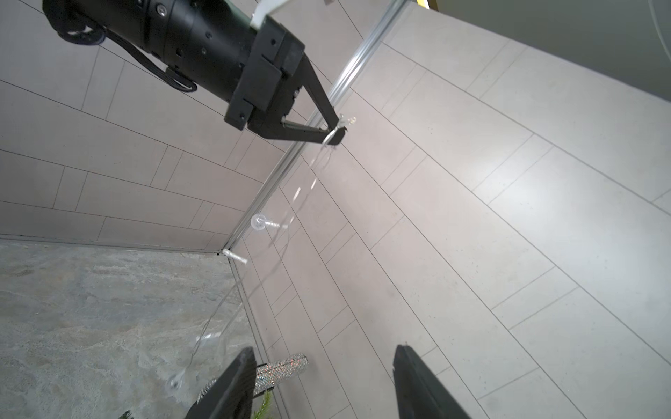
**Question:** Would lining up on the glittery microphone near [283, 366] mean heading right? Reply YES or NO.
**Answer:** NO.

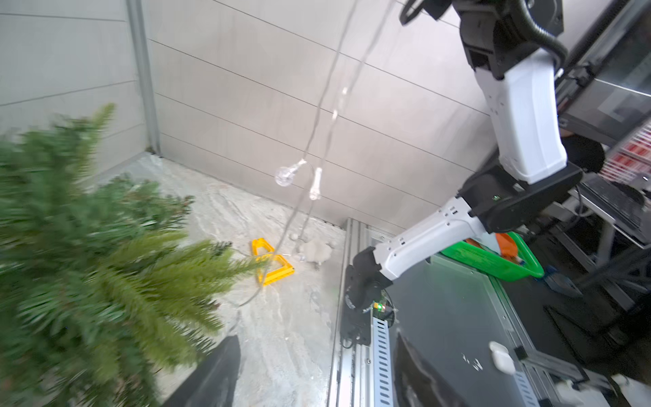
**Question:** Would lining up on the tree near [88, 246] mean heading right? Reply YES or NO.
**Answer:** NO.

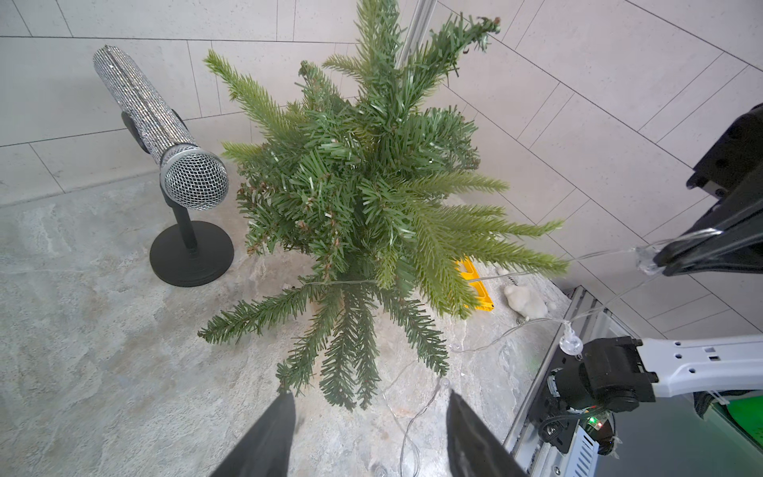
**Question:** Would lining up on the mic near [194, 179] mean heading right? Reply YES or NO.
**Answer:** NO.

